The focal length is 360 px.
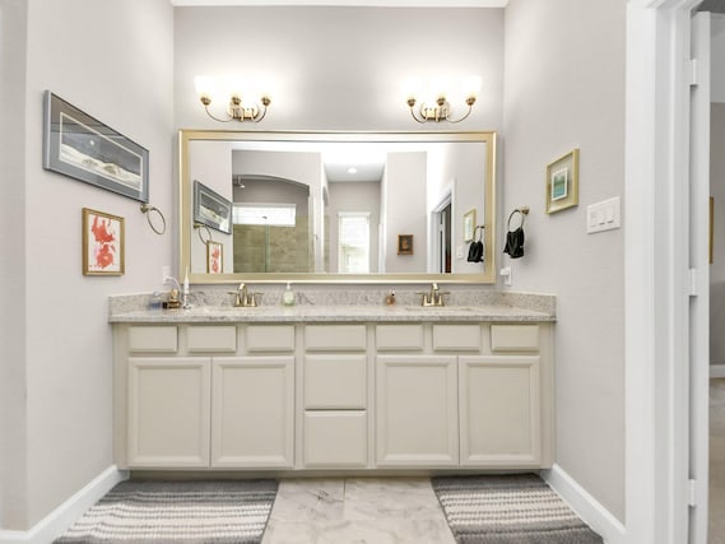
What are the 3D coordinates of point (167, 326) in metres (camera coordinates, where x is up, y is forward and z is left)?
(-0.28, 1.82, 0.98)

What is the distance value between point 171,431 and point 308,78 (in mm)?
2256

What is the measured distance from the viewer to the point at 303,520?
1602mm

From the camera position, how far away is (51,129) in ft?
4.64

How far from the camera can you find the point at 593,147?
5.18 feet

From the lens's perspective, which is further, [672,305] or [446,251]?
[446,251]

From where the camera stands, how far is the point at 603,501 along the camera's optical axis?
4.98 ft

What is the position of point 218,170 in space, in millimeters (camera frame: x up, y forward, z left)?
(683, 2421, 966)

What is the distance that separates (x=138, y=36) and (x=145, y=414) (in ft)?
6.66

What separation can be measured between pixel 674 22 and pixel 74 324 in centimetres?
260

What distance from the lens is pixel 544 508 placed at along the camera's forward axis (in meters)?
1.69

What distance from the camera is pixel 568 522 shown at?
1595mm

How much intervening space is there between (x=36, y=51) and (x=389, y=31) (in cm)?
193

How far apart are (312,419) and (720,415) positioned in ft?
9.85

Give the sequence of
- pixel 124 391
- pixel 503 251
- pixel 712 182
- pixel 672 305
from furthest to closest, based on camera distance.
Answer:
pixel 712 182
pixel 503 251
pixel 124 391
pixel 672 305

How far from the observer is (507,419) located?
6.10 feet

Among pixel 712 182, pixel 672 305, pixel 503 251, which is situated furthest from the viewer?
pixel 712 182

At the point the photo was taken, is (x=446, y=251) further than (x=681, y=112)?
Yes

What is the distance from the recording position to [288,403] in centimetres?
184

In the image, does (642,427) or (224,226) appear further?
(224,226)

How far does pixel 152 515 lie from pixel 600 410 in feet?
6.58

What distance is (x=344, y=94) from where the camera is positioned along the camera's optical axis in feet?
7.98

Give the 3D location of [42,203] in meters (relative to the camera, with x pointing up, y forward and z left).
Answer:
(0.27, 1.39, 1.24)
